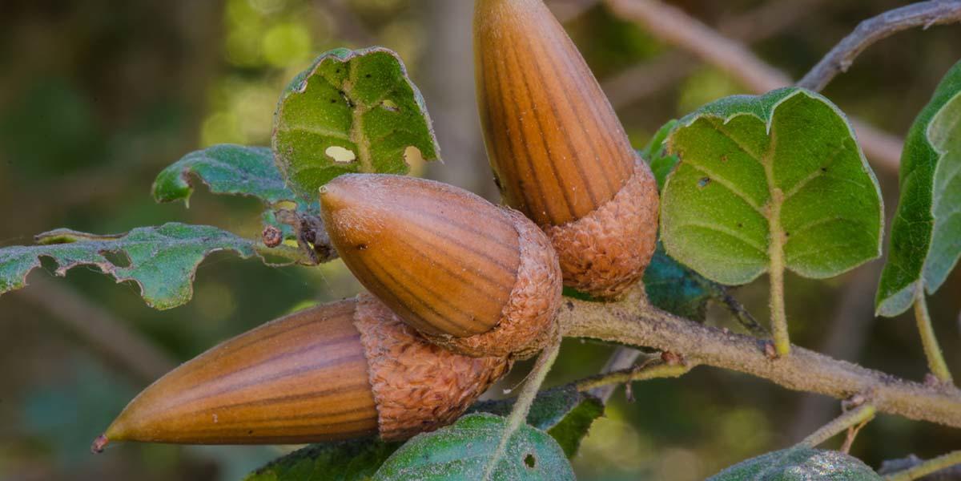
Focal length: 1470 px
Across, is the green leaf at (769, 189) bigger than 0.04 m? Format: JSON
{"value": false}
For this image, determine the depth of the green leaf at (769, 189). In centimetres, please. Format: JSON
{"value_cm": 13.3}
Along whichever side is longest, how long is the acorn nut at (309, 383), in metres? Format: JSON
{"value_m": 0.035}
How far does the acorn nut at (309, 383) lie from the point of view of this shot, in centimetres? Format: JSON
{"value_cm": 12.2}
